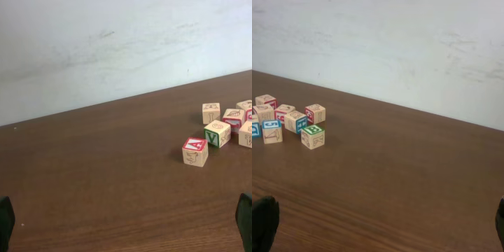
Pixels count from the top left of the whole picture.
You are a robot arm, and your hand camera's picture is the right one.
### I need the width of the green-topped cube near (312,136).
Approximately 4.0 centimeters.

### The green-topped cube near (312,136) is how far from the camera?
Approximately 39.6 centimeters.

